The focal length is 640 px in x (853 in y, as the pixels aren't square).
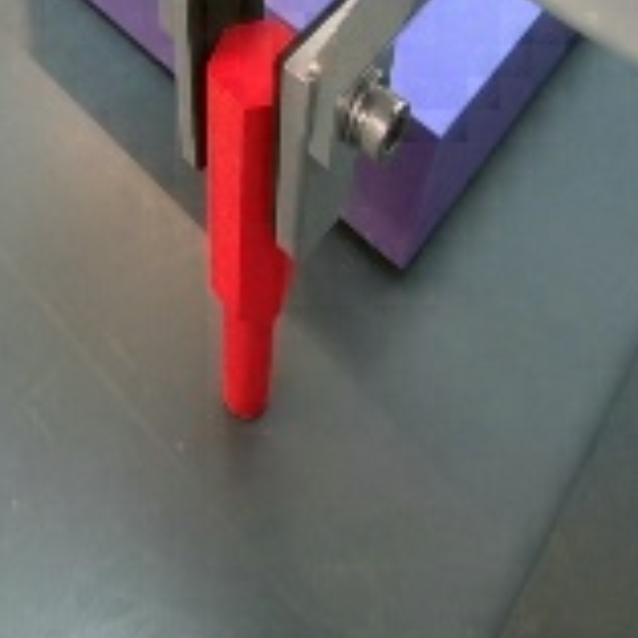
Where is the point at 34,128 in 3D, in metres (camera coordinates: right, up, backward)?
(-0.117, 0.059, -0.246)

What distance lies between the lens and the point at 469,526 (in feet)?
0.657

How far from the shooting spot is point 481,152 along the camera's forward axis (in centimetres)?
24.7

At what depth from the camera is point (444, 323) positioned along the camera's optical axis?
0.759 ft

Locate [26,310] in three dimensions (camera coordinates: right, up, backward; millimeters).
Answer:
(-102, 2, -210)

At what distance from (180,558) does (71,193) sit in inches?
4.61

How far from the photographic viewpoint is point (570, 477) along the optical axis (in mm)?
212

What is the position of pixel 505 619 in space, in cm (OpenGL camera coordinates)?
(5.2, -6.4, -19.0)

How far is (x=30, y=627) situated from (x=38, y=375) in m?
0.061

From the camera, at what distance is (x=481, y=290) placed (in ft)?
0.787

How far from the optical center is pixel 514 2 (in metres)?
0.226

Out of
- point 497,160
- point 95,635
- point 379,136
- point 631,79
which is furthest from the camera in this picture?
point 631,79

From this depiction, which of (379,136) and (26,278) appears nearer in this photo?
(379,136)

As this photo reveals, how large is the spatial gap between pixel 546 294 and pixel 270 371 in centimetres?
10.9

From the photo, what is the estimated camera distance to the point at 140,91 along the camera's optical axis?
0.861ft

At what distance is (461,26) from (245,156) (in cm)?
11.1

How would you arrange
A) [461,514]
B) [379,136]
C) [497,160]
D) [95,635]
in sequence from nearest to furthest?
1. [379,136]
2. [95,635]
3. [461,514]
4. [497,160]

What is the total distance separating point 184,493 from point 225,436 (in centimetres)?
1.9

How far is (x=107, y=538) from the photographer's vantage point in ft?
0.594

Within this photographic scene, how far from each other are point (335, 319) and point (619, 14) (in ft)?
0.530

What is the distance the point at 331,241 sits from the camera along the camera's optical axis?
0.240 metres

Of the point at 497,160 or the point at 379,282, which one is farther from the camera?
the point at 497,160

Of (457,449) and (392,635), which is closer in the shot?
(392,635)
